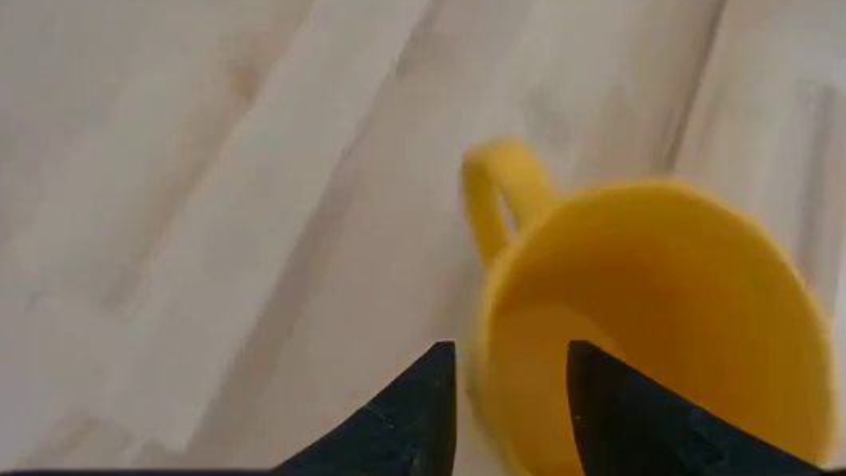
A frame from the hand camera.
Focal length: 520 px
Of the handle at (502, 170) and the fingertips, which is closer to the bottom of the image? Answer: The fingertips
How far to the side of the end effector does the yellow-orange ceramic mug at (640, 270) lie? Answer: 0.045 m right
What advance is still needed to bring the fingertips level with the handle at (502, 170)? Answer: 0.052 m
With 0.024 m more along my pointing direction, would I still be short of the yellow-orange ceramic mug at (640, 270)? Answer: Yes
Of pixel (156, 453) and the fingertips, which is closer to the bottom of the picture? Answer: Pixel (156, 453)
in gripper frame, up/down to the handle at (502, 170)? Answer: 0.031 m up
